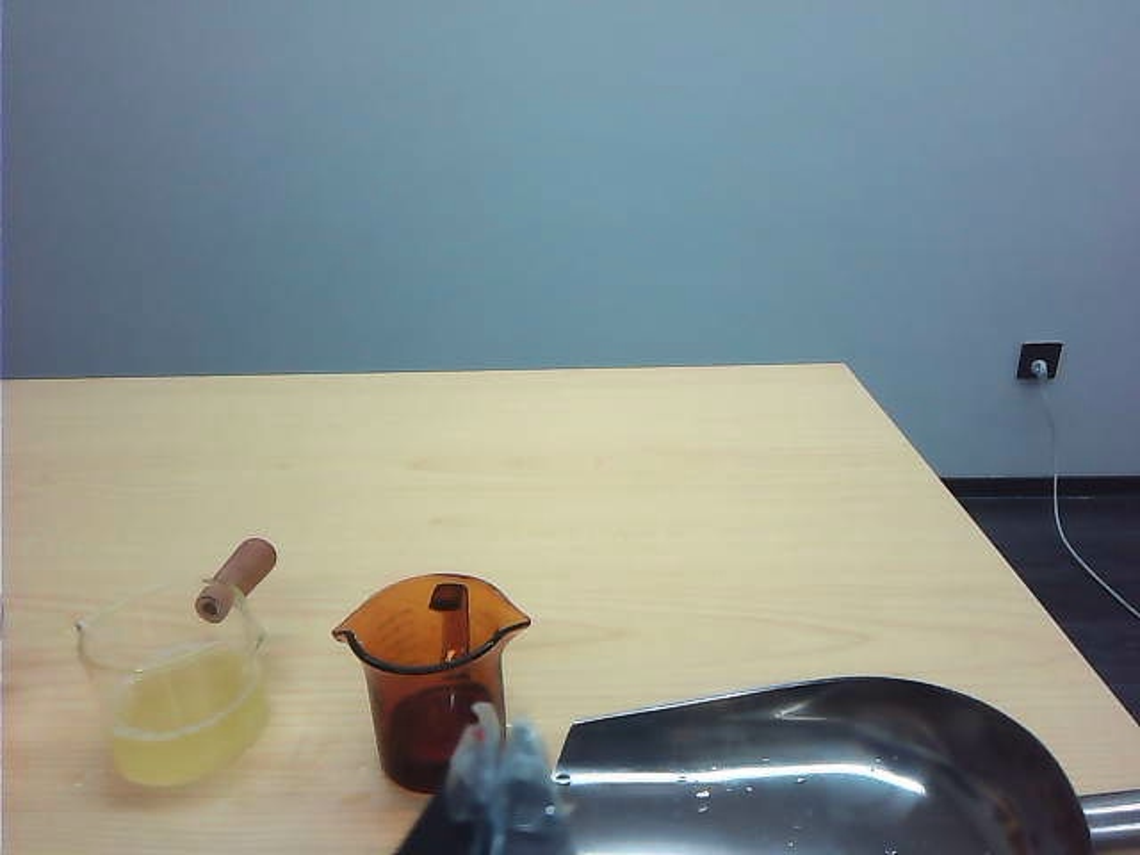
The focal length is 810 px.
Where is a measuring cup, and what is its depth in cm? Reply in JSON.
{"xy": [430, 636], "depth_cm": 33.5}
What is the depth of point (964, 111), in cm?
165.7
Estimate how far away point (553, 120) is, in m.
1.61
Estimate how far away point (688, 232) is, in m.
1.72
